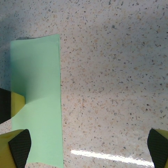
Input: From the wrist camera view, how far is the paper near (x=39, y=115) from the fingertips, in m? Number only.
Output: 0.147
